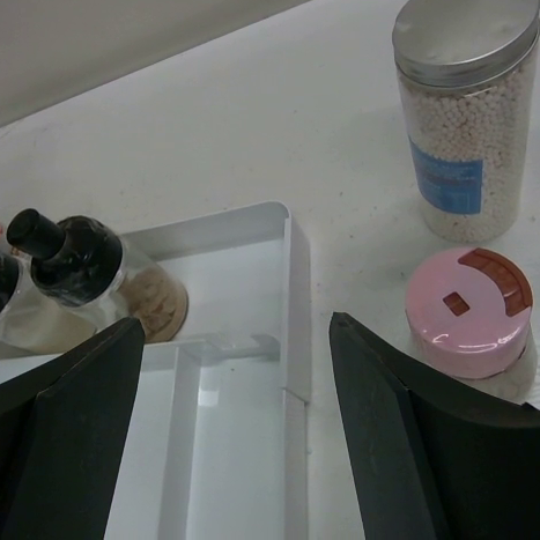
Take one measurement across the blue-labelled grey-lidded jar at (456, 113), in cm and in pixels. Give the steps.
Actual span ≈ 5.8 cm
Edges: (404, 113), (530, 113)
Span in pixels = 530 - 404 = 126 px
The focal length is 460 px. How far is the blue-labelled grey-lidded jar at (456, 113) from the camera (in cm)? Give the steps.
Distance = focal length · actual span / span in pixels = 460 · 5.8 / 126 = 21.2 cm
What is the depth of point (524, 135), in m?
0.227
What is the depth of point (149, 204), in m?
0.447
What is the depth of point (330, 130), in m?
0.393
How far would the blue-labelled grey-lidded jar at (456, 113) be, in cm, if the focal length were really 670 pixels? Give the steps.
Distance = focal length · actual span / span in pixels = 670 · 5.8 / 126 = 30.8 cm
